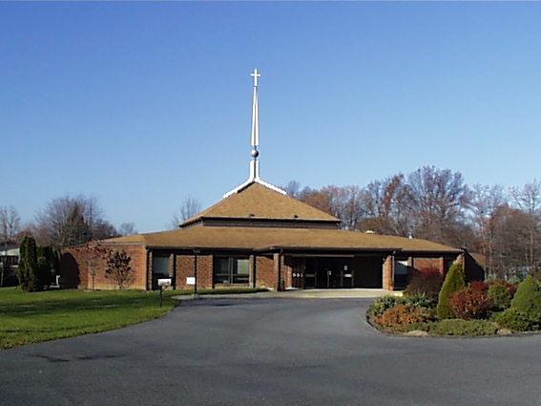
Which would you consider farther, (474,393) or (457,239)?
(457,239)

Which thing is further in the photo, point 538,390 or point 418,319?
point 418,319

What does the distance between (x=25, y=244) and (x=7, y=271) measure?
61.3ft

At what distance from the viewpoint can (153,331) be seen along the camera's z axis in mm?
20565

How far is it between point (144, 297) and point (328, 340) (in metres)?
19.4

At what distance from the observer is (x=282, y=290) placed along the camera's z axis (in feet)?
140

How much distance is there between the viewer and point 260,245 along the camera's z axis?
4594 cm

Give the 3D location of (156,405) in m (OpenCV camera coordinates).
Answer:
(-1.55, 2.74, 10.31)

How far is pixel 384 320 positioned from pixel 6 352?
11.0 meters

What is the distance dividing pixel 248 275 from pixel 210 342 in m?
28.1

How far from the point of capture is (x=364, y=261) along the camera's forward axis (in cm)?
4822

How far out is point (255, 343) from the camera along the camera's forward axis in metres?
17.9

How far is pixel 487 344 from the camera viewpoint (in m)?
18.3

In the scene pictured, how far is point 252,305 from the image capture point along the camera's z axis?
102 feet

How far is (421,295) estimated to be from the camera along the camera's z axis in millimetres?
26939

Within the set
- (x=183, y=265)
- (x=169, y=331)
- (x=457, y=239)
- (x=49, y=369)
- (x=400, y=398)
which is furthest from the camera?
(x=457, y=239)

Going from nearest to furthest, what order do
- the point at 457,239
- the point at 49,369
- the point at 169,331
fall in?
the point at 49,369, the point at 169,331, the point at 457,239

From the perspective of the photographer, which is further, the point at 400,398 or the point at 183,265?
the point at 183,265

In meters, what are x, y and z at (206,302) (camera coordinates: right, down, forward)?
(-2.77, 4.30, 32.92)

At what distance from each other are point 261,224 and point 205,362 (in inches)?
1474

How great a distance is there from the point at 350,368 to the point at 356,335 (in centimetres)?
599

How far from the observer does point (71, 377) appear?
1257cm

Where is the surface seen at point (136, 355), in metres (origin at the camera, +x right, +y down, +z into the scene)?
(-2.73, 3.12, 15.54)
